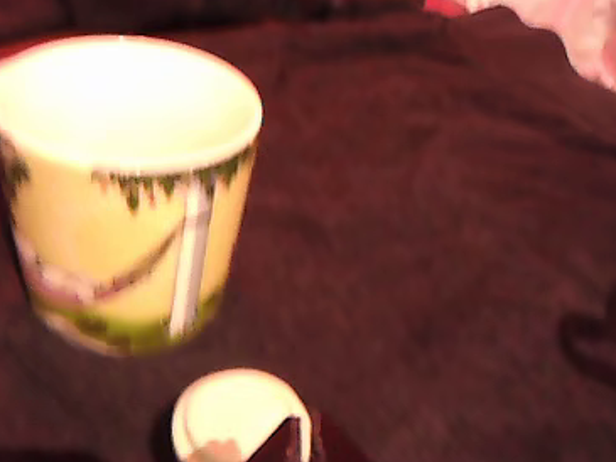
Seen from the camera, of the spot at (x=220, y=442) and the spot at (x=613, y=201) the further one is the spot at (x=613, y=201).
Seen from the camera, the cream capsule at pixel (x=235, y=425) lies at a depth of seven inches.
The estimated distance from the spot at (x=387, y=402) to the cream capsule at pixel (x=235, y=425) is three inches.
Judging by eye, the spot at (x=267, y=236) is twelve inches from the camera.
The estimated depth of the spot at (x=387, y=402) from the camera is ten inches.
Measured from the camera, the farther of the spot at (x=232, y=437) and the spot at (x=118, y=85) is the spot at (x=118, y=85).
